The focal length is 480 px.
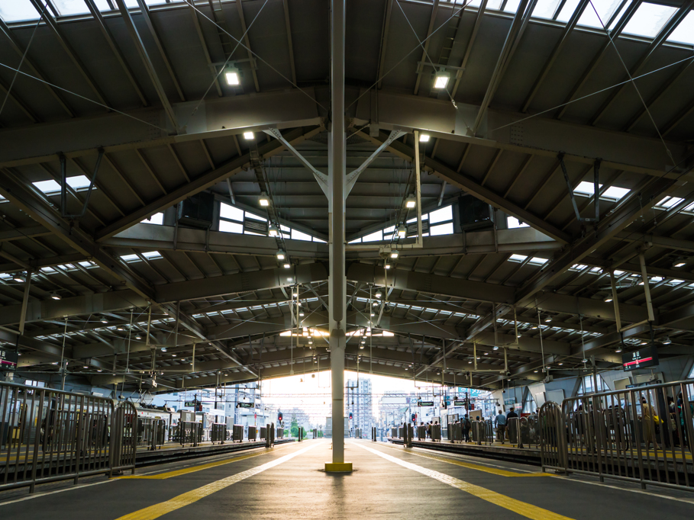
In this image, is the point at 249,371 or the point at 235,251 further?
the point at 249,371

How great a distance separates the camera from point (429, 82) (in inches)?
429

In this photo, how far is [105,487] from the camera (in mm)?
7088

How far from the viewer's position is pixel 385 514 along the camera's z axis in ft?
15.8

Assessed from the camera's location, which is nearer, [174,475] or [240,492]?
[240,492]

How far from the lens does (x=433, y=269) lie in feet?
65.4

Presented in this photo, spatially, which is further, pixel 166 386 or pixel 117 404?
pixel 166 386

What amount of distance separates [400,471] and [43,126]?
10810 mm

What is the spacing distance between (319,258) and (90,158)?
878 centimetres

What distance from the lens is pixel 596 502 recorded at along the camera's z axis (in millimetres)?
5512

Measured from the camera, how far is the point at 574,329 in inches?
980

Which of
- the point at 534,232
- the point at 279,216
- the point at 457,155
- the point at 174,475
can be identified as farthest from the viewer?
the point at 279,216

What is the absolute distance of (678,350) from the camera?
29224 mm

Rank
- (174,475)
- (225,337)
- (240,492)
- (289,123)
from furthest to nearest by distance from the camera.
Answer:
(225,337)
(289,123)
(174,475)
(240,492)

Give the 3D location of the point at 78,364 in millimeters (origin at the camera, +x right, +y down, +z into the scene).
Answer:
(-18108, 7071, 31734)

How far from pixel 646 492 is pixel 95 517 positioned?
663 cm

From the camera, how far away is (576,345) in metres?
29.9

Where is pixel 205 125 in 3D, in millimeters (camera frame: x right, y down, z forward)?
(-3163, -3017, 10602)

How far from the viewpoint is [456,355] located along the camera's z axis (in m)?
37.5

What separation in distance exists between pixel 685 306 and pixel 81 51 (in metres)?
23.2

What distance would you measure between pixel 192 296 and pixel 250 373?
81.1 ft

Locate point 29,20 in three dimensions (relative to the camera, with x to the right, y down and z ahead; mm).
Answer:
(-5704, -4312, 8441)

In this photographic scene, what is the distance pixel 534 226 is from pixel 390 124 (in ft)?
19.4
